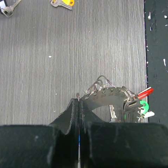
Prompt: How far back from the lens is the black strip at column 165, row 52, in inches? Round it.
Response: 10

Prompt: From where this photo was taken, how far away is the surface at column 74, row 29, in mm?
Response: 286

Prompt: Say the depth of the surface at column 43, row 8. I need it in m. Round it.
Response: 0.31

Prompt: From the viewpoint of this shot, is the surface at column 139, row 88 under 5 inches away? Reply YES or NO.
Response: NO

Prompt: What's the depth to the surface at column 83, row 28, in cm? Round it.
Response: 28

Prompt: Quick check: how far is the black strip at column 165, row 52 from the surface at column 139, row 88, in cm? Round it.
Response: 8

